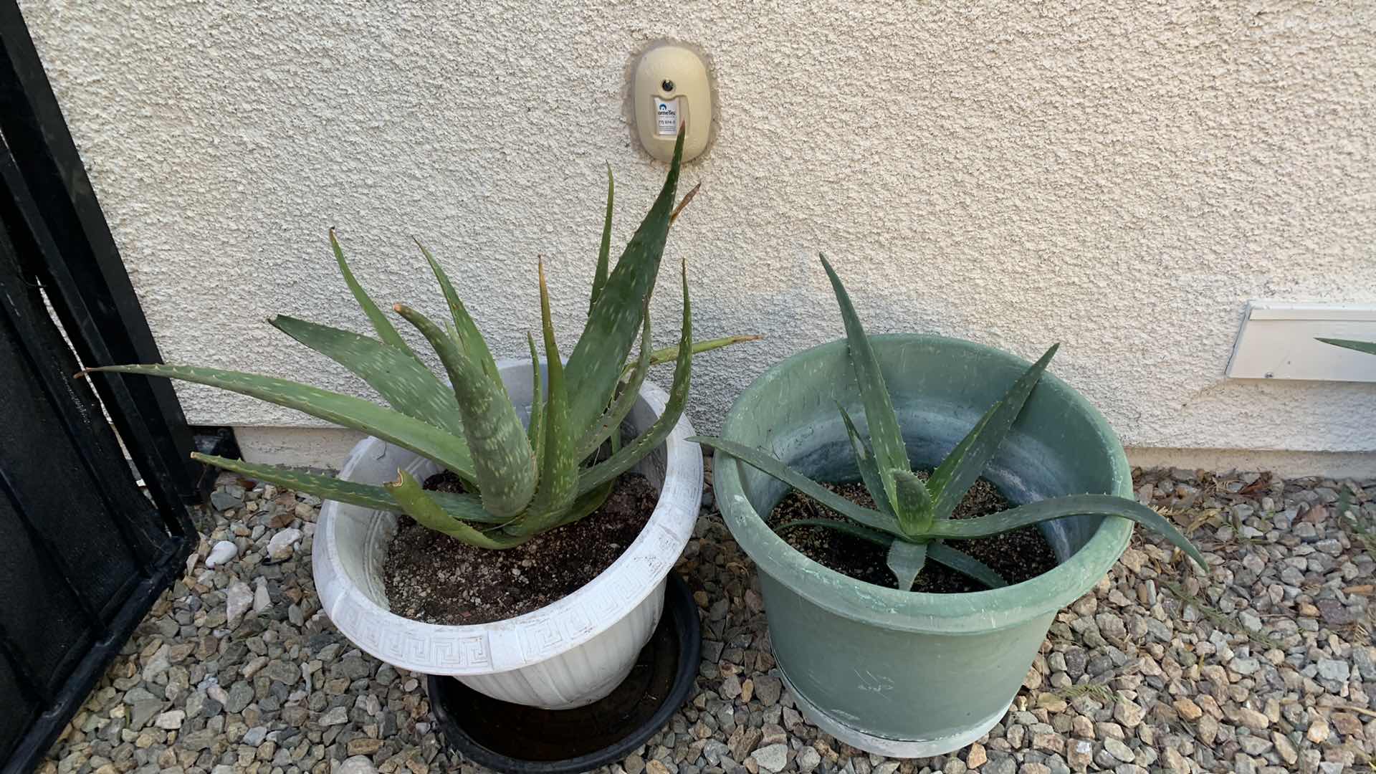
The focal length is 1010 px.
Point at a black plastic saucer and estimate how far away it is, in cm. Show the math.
Location: (580, 724)
Edge pixels: (459, 752), (701, 656)
Apparent span = sqrt((701 - 459)^2 + (752 - 656)^2) = 260 px
Real span ≈ 28.2 cm
Distance from the camera = focal length * real span / apparent span = 1010 * 28.2 / 260 = 109.5 cm
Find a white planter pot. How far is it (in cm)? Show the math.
Location: (533, 639)
Edge pixels: (321, 600), (673, 565)
Apparent span = sqrt((673 - 321)^2 + (600 - 565)^2) = 354 px
Real span ≈ 32.7 cm
Distance from the camera = focal length * real span / apparent span = 1010 * 32.7 / 354 = 93.3 cm
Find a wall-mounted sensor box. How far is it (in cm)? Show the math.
Location: (671, 101)
Edge pixels: (668, 43), (686, 161)
Apparent span = sqrt((686 - 668)^2 + (161 - 43)^2) = 119 px
Real span ≈ 11.9 cm
Distance from the camera = focal length * real span / apparent span = 1010 * 11.9 / 119 = 101.0 cm
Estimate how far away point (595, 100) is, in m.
1.04
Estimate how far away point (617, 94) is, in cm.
103.2
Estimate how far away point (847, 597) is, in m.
0.84
